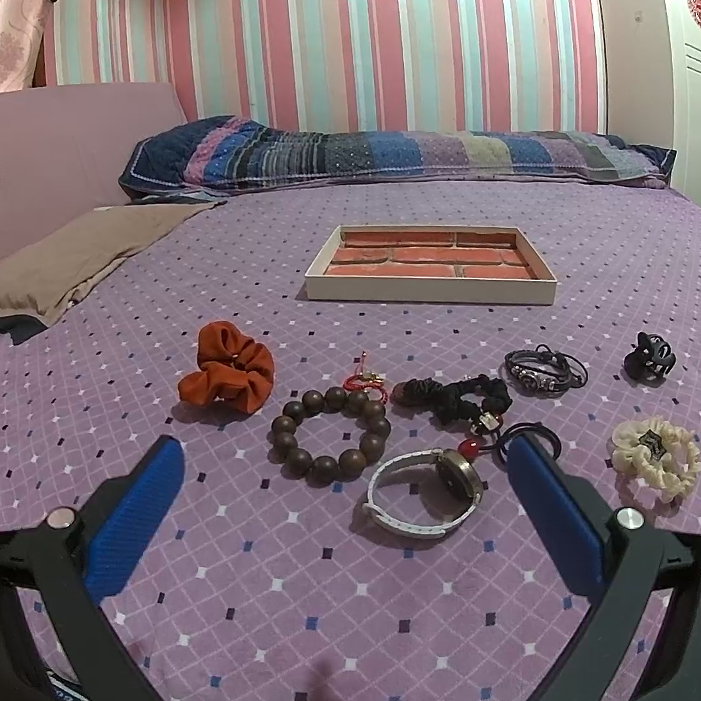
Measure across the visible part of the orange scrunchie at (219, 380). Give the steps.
Real size ≈ 7.5 cm
Edges: (197, 357), (271, 388)
Size in the image = √((271 - 197)² + (388 - 357)²) = 80 px
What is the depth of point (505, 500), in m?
0.243
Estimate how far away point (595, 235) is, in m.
0.708
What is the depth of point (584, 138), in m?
1.444
